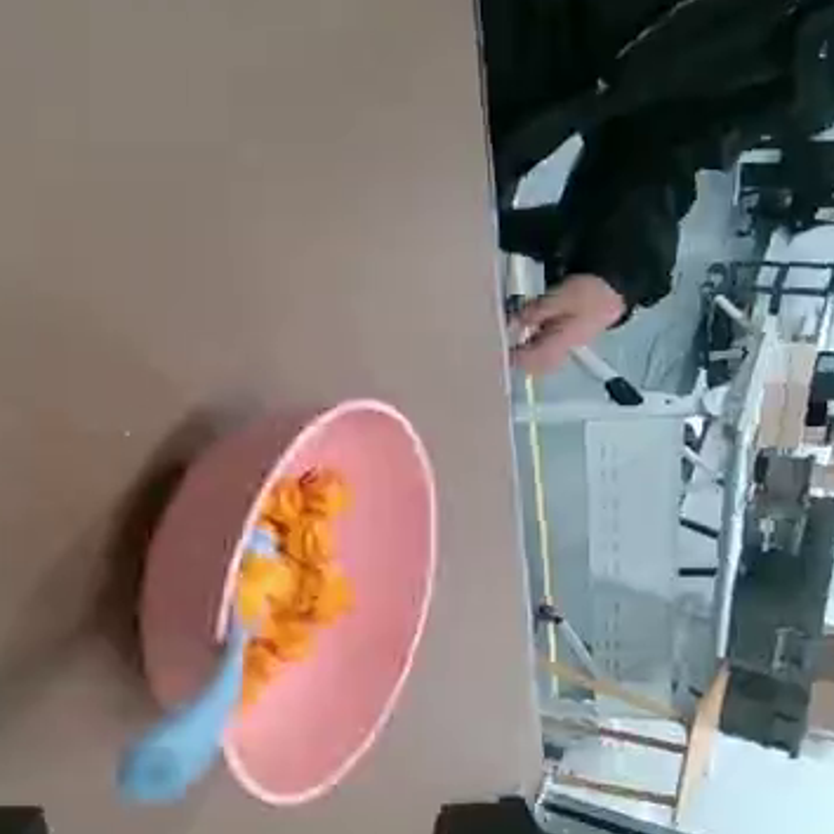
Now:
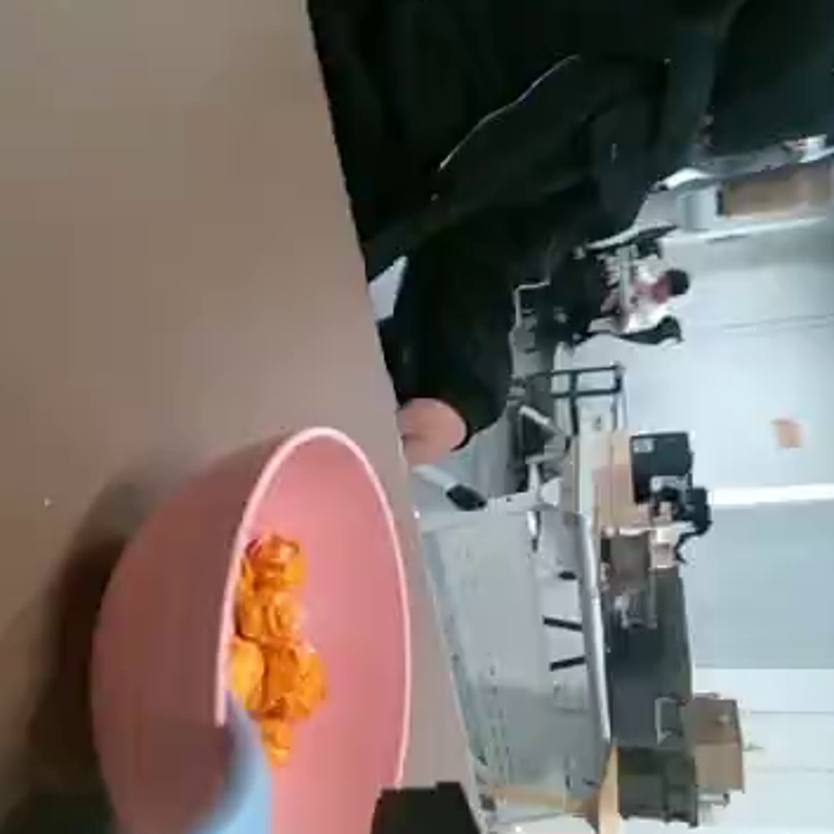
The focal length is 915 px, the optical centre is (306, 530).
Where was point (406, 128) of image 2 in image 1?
[594, 20]
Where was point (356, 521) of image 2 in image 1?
[396, 473]
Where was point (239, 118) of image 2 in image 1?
[368, 65]
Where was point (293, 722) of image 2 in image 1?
[316, 623]
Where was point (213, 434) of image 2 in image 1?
[293, 370]
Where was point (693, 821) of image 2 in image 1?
[794, 752]
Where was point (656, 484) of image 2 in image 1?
[833, 408]
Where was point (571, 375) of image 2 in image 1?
[781, 268]
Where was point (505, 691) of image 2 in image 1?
[624, 590]
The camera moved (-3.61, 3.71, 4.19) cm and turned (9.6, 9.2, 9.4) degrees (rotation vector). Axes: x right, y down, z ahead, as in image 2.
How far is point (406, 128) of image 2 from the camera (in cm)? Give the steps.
In image 1: (594, 20)
Lens distortion: small
Corrected for the turn = (594, 20) rotated by (-9.6, -9.2, -9.4) degrees = (359, 192)
Shift in y = 192 - 128 = 64 px
Pixels from centre = 192 - 530 = -338 px
Depth = (focal length * move down - pixels from centre * move ahead) / shift = (915 * 3.71 - (-338) * 4.19) / 64 = (3394.65 - (-1416.22)) / 64 = 4810.87 / 64 = 75.2 cm
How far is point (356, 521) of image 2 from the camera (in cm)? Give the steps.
In image 1: (396, 473)
Lens distortion: small
Corrected for the turn = (396, 473) rotated by (-9.6, -9.2, -9.4) degrees = (251, 624)
Shift in x = 251 - 356 = -105 px
Pixels from centre = 251 - 306 = -55 px
Depth = (focal length * move right - pixels from centre * move ahead) / shift = (915 * (-3.61) - (-55) * 4.19) / (-105) = (-3303.15 - (-230.45)) / (-105) = -3072.7 / (-105) = 29.3 cm
